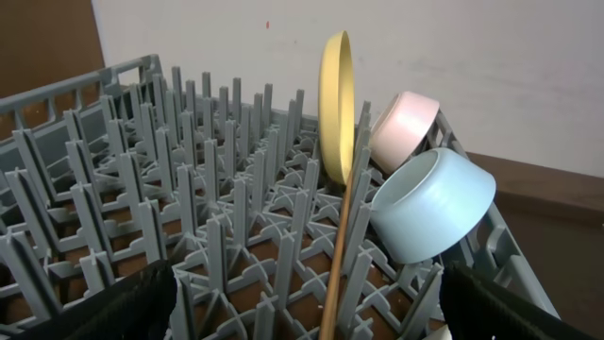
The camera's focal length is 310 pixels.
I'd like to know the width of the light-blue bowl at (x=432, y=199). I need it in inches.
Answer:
I'd estimate 4.1 in.
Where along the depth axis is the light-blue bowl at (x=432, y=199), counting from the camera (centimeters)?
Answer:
About 24.1 cm.
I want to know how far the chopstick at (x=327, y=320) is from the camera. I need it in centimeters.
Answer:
Somewhere near 22.4 cm.
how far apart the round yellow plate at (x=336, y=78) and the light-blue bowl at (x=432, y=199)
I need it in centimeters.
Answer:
Close to 14.1 cm.
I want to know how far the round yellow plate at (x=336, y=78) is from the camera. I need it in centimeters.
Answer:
It's roughly 29.3 cm from the lens.
